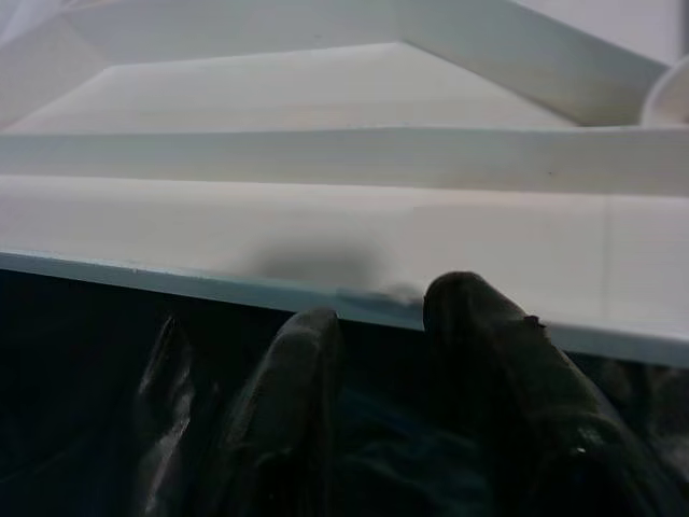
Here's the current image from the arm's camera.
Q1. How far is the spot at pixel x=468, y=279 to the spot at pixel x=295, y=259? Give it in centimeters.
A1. 8 centimeters

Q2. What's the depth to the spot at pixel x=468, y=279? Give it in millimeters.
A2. 93 millimeters

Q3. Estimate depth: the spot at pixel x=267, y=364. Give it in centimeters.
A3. 7 centimeters

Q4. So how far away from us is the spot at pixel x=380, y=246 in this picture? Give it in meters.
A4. 0.15 meters

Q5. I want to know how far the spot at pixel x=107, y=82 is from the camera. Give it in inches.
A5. 11 inches

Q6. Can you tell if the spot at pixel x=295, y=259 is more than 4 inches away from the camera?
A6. Yes

